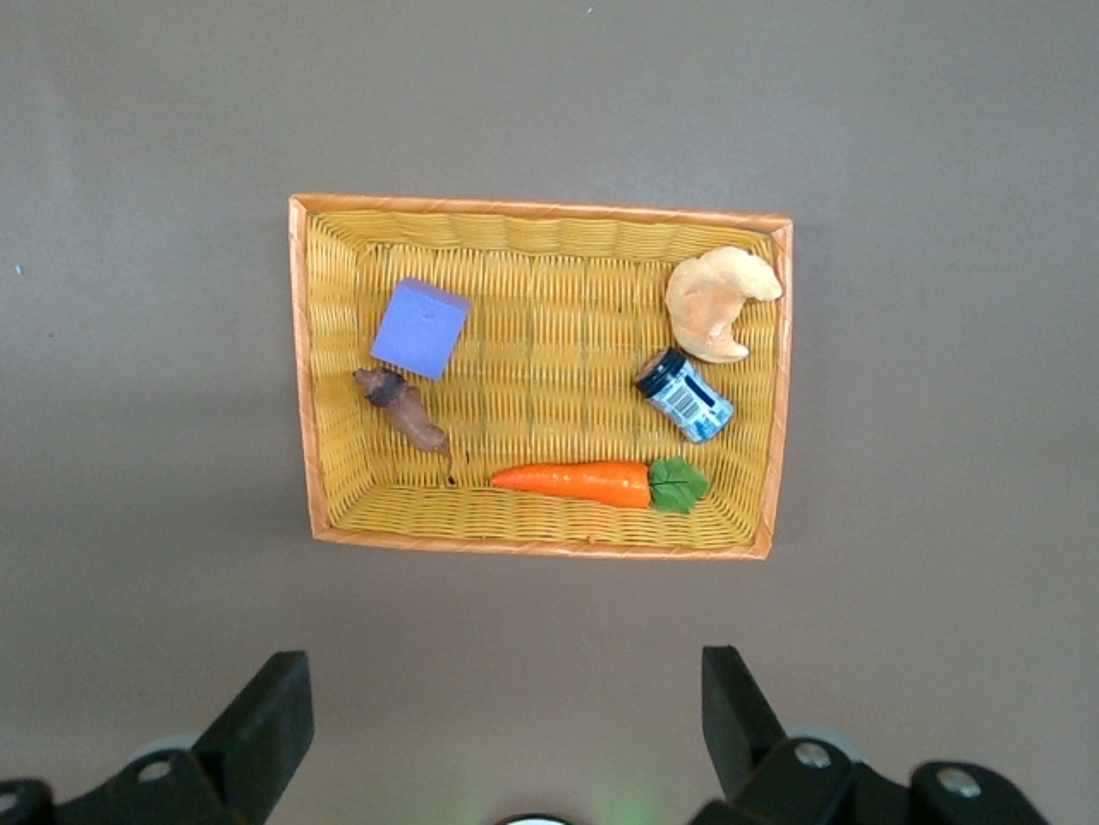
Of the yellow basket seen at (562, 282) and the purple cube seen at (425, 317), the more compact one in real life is the purple cube.
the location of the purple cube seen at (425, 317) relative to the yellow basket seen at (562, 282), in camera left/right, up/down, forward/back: 10.9 cm left, 3.7 cm down and 5.3 cm back
